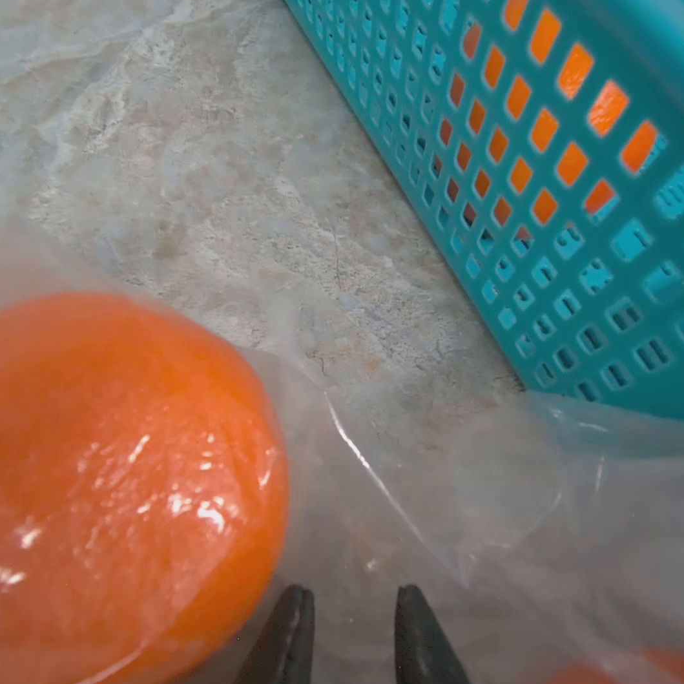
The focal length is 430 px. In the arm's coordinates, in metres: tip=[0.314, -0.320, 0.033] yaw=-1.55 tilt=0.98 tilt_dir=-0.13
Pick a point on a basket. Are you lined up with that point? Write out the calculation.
Basket: at (683, 143)
Going straight down, the gripper lands at: (332, 601)
Offset right in the picture ≈ 0.041 m
Offset up in the picture ≈ 0.064 m
Picture right, in the arm's axes = (cos(yaw), sin(yaw)) = (cos(-1.55), sin(-1.55)) = (0.021, -1.000)
Picture up, in the arm's axes = (-sin(yaw), cos(yaw)) = (1.000, 0.021)
Move = offset right × picture right + offset up × picture up = 0.041 × (0.021, -1.000) + 0.064 × (1.000, 0.021) = (0.065, -0.040) m
New position = tip + move = (0.314, -0.320) + (0.065, -0.040) = (0.379, -0.360) m
Distance to move = √(0.065² + (-0.040)²) = 0.076 m
Lined up (within 0.02 m)? 0.076 ≥ 0.02, so no
